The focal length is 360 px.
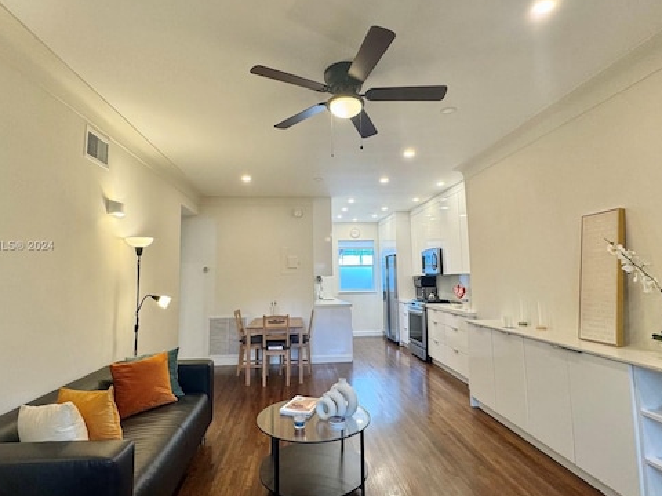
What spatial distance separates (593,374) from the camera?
235 centimetres

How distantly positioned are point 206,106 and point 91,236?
138 cm

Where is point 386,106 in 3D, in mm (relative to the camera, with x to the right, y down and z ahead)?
(454, -1168, 3000)

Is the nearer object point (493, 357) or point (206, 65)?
point (206, 65)

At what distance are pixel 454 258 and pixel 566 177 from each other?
2.52 meters

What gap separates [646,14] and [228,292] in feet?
18.8

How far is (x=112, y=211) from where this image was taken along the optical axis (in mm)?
3058

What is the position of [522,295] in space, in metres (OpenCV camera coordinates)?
(1.89, 0.47, 3.68)

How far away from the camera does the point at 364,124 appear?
2.65 metres

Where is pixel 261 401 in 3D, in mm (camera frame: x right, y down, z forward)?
(-814, 1774, 4160)

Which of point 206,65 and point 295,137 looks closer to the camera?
point 206,65

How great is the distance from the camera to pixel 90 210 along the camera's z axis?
279 cm

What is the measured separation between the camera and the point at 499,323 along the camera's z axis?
3.78 meters

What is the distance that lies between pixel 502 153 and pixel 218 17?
316cm

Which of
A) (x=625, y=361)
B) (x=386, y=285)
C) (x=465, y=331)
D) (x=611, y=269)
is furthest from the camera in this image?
(x=386, y=285)

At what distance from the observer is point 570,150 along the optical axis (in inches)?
119

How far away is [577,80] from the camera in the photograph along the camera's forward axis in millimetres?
2673

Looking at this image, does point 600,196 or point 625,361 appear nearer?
point 625,361

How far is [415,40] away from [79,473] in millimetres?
2720

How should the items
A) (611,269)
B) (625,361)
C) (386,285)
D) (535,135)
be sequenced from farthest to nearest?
(386,285), (535,135), (611,269), (625,361)

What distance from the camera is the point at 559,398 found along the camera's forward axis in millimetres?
2646

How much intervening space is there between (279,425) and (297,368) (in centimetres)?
338

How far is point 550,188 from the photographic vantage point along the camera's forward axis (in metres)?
3.25
